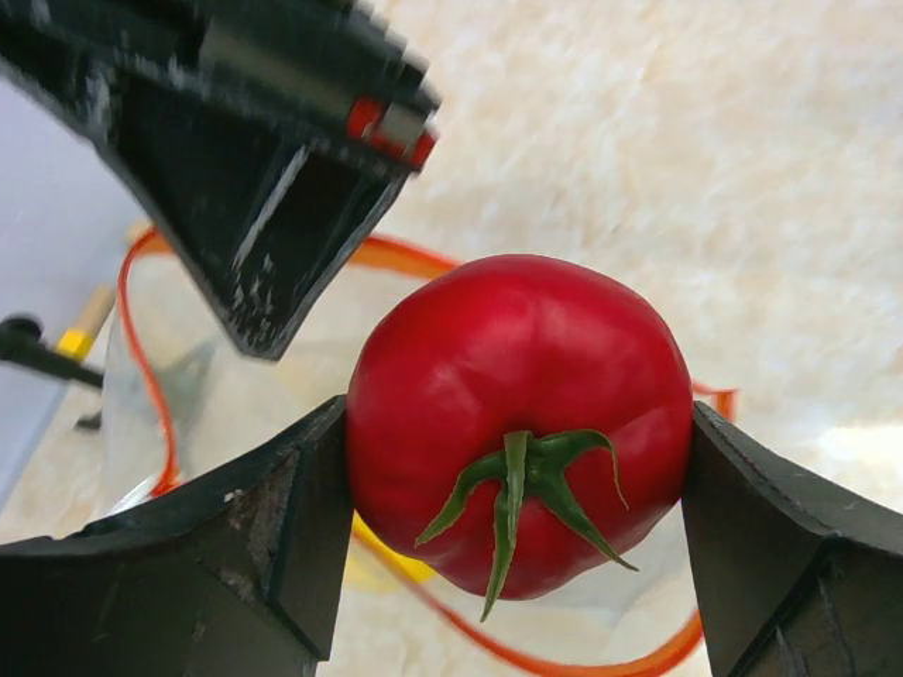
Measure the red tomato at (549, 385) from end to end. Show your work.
Actual span: about 6.9 cm
Opposite edges: (421, 559), (623, 286)
Apparent span = sqrt((623 - 421)^2 + (559 - 286)^2) = 340 px
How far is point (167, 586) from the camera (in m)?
0.064
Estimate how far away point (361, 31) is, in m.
0.120
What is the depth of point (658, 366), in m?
0.119
